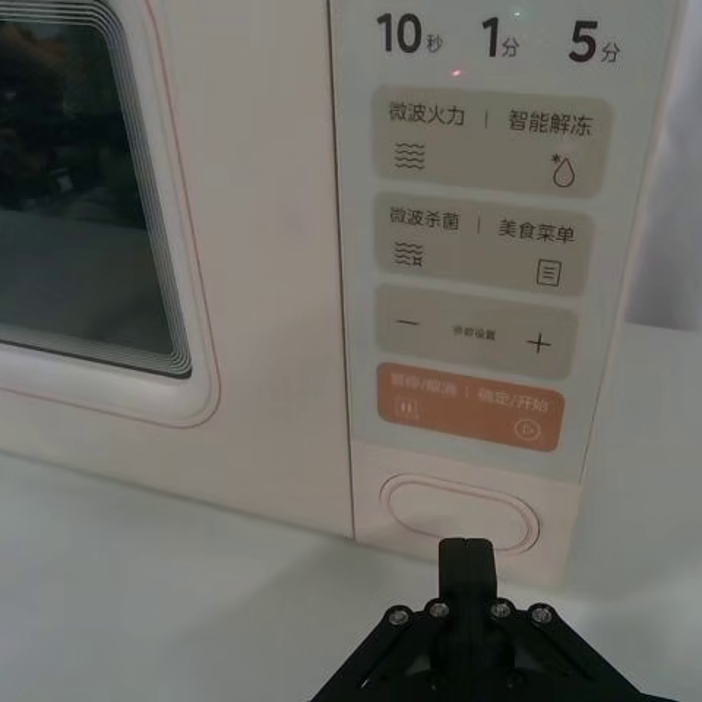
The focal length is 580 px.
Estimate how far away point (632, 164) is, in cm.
13.5
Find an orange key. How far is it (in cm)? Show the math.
Position in the image: (471, 407)
Endpoints: (378, 392), (561, 422)
Apparent size = sqrt((561 - 378)**2 + (422 - 392)**2) = 185 px
Real size ~ 5.8 cm
Distance = focal length * real size / apparent size = 580 * 5.8 / 185 = 18.2 cm
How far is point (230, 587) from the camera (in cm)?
22.1
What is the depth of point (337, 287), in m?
0.172
